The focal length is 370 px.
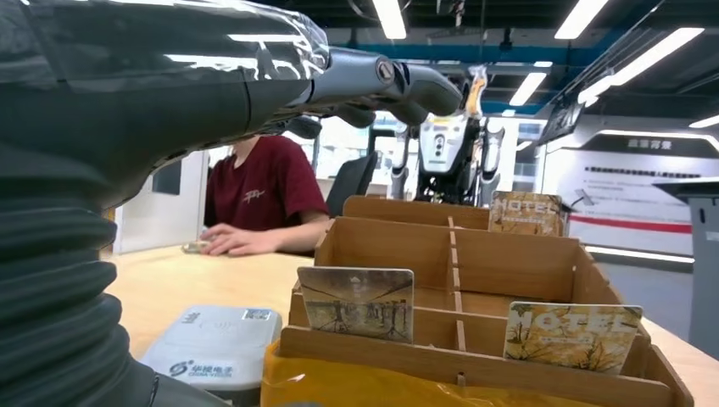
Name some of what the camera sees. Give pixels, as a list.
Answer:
- wooden divided box (475, 255)
- grey-white card reader (216, 340)

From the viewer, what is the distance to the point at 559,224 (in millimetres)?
281

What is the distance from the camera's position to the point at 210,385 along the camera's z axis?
218mm
